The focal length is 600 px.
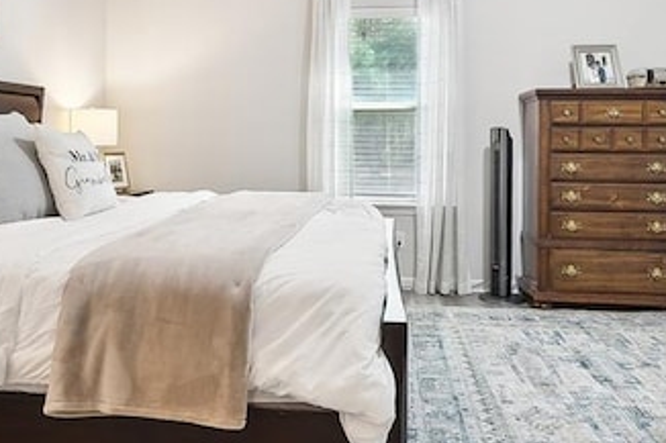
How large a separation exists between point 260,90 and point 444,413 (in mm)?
2751

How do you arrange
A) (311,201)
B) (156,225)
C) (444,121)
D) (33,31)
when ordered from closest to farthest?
(156,225) → (311,201) → (33,31) → (444,121)

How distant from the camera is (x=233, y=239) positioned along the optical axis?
1.83 meters

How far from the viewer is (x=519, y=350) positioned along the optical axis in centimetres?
312

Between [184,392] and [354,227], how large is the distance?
3.37 feet

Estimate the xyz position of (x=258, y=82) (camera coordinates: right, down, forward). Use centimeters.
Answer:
(-56, -104, 435)

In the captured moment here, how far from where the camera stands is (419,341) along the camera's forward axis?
10.6ft

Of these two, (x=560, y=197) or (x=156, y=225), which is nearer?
(x=156, y=225)

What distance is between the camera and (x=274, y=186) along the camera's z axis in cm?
445

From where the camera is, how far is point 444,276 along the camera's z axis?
14.0 feet

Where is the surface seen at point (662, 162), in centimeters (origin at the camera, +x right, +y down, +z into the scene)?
(202, -38, 375)

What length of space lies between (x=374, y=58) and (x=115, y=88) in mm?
1972

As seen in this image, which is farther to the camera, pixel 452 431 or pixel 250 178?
pixel 250 178

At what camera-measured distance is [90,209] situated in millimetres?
2543

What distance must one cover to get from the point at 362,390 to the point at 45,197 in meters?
1.70

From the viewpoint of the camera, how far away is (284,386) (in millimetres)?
1461

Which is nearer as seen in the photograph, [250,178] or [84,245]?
[84,245]

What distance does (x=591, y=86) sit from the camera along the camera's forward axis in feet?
12.6

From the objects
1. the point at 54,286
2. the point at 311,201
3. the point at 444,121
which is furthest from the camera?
the point at 444,121

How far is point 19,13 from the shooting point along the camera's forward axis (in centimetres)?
325

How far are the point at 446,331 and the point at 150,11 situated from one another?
10.1 feet

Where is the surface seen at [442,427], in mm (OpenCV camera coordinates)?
(387, 724, 2290)

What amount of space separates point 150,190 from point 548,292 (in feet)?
9.31
